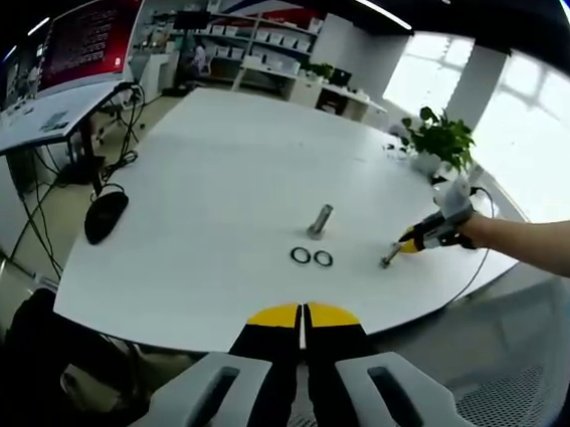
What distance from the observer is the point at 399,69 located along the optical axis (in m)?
3.08

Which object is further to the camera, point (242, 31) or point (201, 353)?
point (242, 31)

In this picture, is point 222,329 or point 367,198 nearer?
point 222,329

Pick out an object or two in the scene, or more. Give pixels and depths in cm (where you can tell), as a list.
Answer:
- stud (320, 222): 37.2 cm
- potted plant (439, 140): 76.2 cm
- dark chair (104, 214)

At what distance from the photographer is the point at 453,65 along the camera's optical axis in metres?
1.83

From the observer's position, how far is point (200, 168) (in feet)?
1.48

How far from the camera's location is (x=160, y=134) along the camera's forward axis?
521 millimetres

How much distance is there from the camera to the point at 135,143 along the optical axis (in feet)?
5.55

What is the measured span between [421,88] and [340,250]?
3.81 metres

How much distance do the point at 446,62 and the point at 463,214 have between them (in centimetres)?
364.4

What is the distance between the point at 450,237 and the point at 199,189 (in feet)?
1.65

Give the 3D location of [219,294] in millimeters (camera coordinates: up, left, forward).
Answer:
(-110, 90, 265)

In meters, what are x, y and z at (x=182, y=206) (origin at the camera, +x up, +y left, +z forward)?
(0.012, 0.188, 0.358)

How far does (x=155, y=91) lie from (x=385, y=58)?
4.75 m

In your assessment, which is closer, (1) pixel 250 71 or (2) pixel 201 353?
(2) pixel 201 353

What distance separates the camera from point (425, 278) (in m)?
0.38

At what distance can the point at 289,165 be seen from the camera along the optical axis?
56.1 centimetres

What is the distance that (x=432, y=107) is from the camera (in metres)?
2.42
